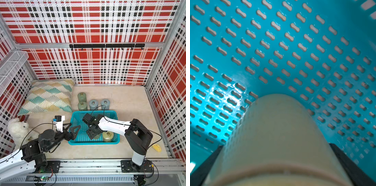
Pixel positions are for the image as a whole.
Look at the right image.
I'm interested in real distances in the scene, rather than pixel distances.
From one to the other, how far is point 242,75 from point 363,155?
17.3 centimetres

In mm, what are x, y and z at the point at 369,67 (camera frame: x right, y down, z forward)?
(89, -25, 125)

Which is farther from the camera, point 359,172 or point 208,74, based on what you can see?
point 208,74

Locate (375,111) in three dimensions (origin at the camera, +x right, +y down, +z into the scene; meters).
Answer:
(0.104, 0.019, 0.139)

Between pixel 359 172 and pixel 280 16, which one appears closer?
pixel 359 172

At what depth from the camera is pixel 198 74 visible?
0.109 metres

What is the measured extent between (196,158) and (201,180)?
0.075m

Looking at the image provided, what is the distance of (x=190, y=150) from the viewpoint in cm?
12.1

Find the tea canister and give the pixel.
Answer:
(275, 138)

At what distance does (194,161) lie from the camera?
0.390 feet

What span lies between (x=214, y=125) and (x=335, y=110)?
0.446 feet

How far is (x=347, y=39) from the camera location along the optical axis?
115 mm

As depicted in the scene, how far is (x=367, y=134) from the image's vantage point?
14.7cm

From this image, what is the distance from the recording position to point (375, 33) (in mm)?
110

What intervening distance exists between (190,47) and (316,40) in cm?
12.1

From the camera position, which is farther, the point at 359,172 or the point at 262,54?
the point at 262,54

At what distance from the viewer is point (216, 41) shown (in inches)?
4.07

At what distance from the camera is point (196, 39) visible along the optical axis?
0.330 ft
